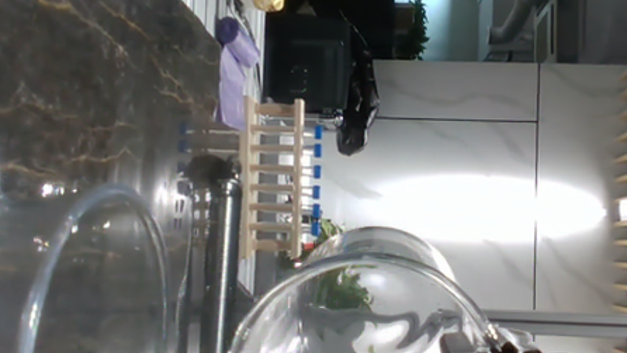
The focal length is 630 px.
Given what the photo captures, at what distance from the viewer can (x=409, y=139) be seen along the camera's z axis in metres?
4.11

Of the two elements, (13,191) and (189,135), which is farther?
(189,135)

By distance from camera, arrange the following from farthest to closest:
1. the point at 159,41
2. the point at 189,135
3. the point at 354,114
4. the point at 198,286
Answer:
the point at 354,114 > the point at 198,286 > the point at 189,135 > the point at 159,41

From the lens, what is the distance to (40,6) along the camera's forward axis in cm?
39.4

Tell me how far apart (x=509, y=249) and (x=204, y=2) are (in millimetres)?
3522

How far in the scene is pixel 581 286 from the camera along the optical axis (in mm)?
3832

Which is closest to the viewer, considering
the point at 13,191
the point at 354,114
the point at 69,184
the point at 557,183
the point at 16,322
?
the point at 16,322

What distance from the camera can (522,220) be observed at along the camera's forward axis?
3936mm

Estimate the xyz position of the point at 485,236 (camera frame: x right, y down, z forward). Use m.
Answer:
(1.092, 0.382, 3.948)

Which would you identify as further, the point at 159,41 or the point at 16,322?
the point at 159,41

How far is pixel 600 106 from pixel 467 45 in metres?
1.00

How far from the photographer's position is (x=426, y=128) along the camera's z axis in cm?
411.0

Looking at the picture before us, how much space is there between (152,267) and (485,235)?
3918 mm

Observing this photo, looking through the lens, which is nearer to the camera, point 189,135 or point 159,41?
point 159,41

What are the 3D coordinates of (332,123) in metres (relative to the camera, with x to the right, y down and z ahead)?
(0.106, -0.297, 3.560)

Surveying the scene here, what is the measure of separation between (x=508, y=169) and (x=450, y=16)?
1221 millimetres

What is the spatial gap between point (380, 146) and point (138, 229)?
12.962 feet

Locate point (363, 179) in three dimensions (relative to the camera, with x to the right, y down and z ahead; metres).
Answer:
(0.322, 0.018, 4.100)

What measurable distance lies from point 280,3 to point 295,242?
1.129 feet

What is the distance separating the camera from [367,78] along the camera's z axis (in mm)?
3633

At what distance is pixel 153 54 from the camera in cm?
57.7

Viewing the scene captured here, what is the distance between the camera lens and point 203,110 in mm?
725

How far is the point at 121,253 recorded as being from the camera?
0.706 feet
